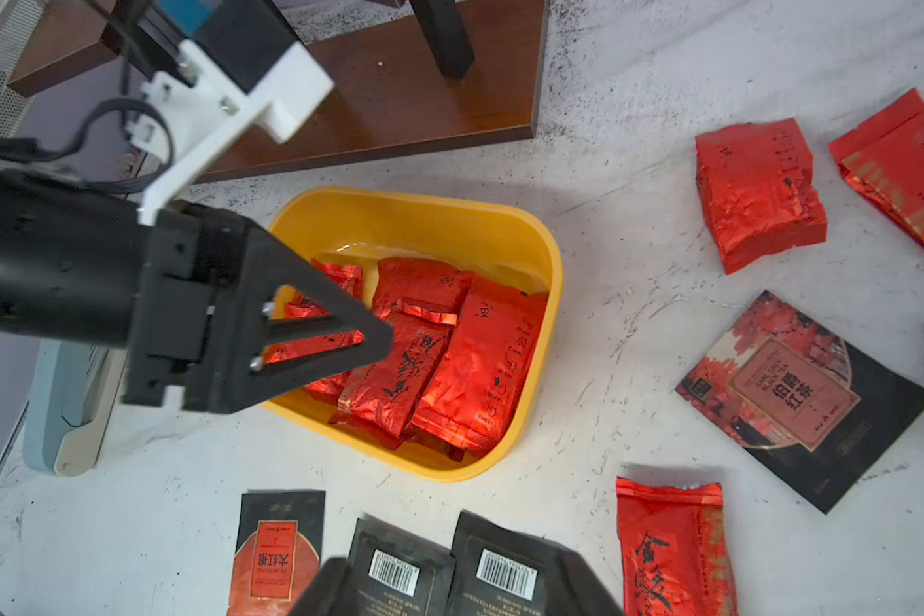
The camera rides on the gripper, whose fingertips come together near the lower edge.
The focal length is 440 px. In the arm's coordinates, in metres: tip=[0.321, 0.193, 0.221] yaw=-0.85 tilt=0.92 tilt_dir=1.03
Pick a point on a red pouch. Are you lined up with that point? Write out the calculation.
Red pouch: pixel (677, 582)
Where the gripper would land if it went straight down: (575, 546)
Error right in the picture ≈ 0.053 m
Error up in the picture ≈ -0.014 m
Picture right, in the arm's axes = (cos(yaw), sin(yaw)) = (cos(-0.85), sin(-0.85)) = (0.660, -0.751)
Picture up, in the arm's axes = (-sin(yaw), cos(yaw)) = (0.751, 0.660)
Move = error right · picture right + error up · picture up = 0.053 · (0.660, -0.751) + (-0.014) · (0.751, 0.660) = (0.024, -0.049) m
Goal = tip + move = (0.321, 0.193) + (0.024, -0.049) = (0.345, 0.144) m
Length of the move = √(0.024² + (-0.049)²) = 0.055 m
Lined up (within 0.02 m)? 0.055 ≥ 0.02, so no
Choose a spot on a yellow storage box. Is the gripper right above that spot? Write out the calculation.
Yellow storage box: pixel (418, 216)
Where the gripper would land if it went straight down: (575, 546)
Error right in the picture ≈ -0.084 m
Error up in the picture ≈ 0.206 m
Picture right, in the arm's axes = (cos(yaw), sin(yaw)) = (cos(-0.85), sin(-0.85)) = (0.660, -0.751)
Picture up, in the arm's axes = (-sin(yaw), cos(yaw)) = (0.751, 0.660)
Move = error right · picture right + error up · picture up = -0.084 · (0.660, -0.751) + 0.206 · (0.751, 0.660) = (0.099, 0.199) m
Goal = tip + move = (0.321, 0.193) + (0.099, 0.199) = (0.420, 0.392) m
Length of the move = √(0.099² + 0.199²) = 0.222 m
Lined up (within 0.02 m)? 0.222 ≥ 0.02, so no
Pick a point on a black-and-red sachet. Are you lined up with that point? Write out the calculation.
Black-and-red sachet: pixel (805, 391)
Where the gripper would land if it went straight down: (575, 546)
Error right in the picture ≈ 0.134 m
Error up in the picture ≈ 0.075 m
Picture right, in the arm's axes = (cos(yaw), sin(yaw)) = (cos(-0.85), sin(-0.85)) = (0.660, -0.751)
Picture up, in the arm's axes = (-sin(yaw), cos(yaw)) = (0.751, 0.660)
Move = error right · picture right + error up · picture up = 0.134 · (0.660, -0.751) + 0.075 · (0.751, 0.660) = (0.145, -0.051) m
Goal = tip + move = (0.321, 0.193) + (0.145, -0.051) = (0.466, 0.142) m
Length of the move = √(0.145² + (-0.051)²) = 0.154 m
Lined up (within 0.02 m)? 0.154 ≥ 0.02, so no
